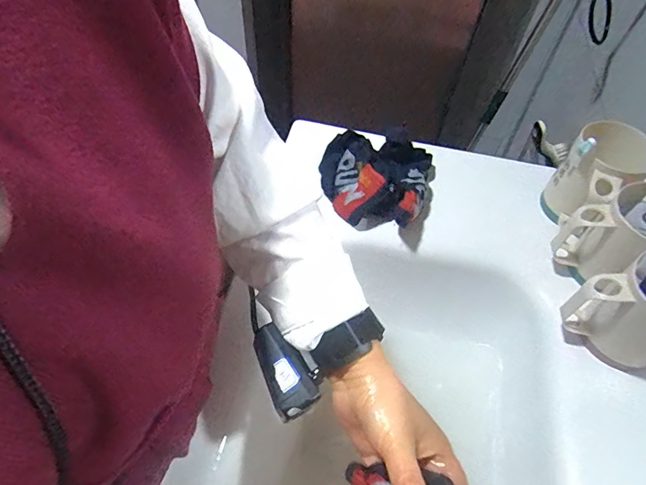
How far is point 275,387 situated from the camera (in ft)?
1.022

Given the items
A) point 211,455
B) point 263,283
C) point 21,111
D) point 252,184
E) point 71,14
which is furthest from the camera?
point 211,455

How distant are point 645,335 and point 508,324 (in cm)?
12.8

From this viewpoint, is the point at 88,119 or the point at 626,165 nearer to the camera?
the point at 88,119

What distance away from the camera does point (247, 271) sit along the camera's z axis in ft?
1.110

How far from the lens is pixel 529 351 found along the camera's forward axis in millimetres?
469

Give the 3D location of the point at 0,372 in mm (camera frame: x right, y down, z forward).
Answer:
(-114, 46, 149)

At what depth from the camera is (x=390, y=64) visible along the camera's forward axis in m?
1.259

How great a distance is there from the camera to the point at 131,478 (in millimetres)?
291

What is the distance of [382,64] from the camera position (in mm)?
1279

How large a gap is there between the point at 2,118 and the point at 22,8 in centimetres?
4.6

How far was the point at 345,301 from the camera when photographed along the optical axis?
1.017ft

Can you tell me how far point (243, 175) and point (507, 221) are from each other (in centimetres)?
40.9

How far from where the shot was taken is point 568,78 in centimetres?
90.4

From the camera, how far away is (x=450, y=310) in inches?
20.02

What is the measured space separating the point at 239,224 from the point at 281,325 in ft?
0.275

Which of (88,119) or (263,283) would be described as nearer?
(88,119)

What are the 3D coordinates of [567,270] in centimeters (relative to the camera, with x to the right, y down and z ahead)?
(27.3, 3.1, 47.4)

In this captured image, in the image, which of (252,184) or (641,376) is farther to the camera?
(641,376)

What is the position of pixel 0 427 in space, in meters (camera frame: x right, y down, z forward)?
(-0.114, 0.066, 0.149)

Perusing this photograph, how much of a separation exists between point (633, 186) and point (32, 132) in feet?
1.610

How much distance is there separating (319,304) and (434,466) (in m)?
0.135

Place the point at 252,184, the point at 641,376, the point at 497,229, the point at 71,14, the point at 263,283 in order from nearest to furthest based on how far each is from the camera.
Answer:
the point at 71,14 → the point at 252,184 → the point at 263,283 → the point at 641,376 → the point at 497,229
